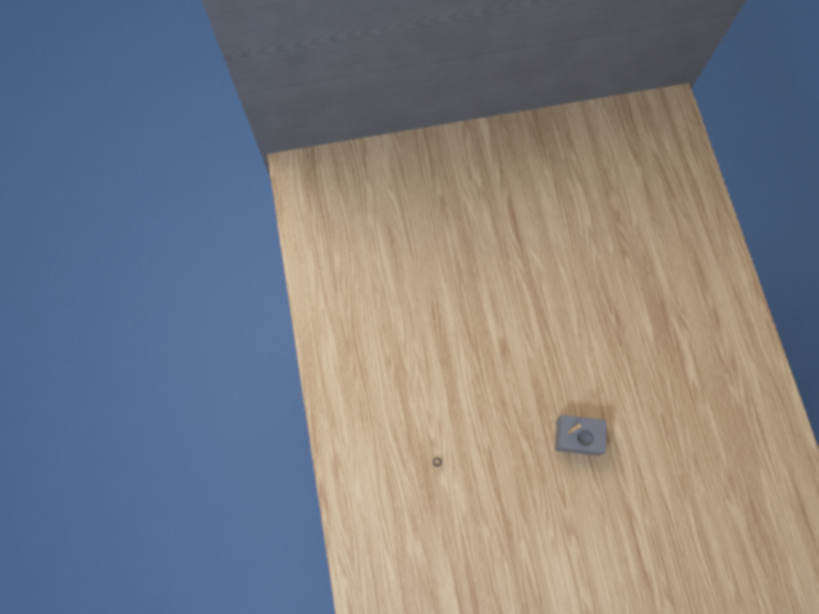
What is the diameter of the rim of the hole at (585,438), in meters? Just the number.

0.024

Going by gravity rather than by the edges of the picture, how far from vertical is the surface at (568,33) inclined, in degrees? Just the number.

0

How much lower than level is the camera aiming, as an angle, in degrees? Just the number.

72

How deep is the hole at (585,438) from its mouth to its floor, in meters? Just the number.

0.012

